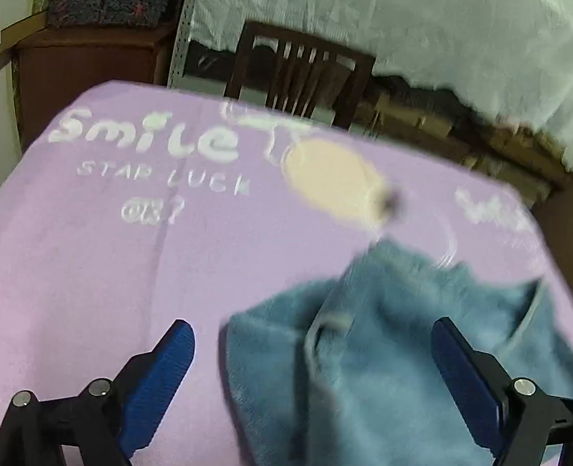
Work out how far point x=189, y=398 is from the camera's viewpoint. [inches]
7.0 inches
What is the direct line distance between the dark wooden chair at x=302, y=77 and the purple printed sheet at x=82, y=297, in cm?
75.9 centimetres
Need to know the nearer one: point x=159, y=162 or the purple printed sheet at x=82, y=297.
the purple printed sheet at x=82, y=297
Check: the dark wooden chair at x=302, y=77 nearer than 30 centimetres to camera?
no
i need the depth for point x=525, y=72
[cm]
83.7 centimetres
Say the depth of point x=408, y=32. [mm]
790 millimetres
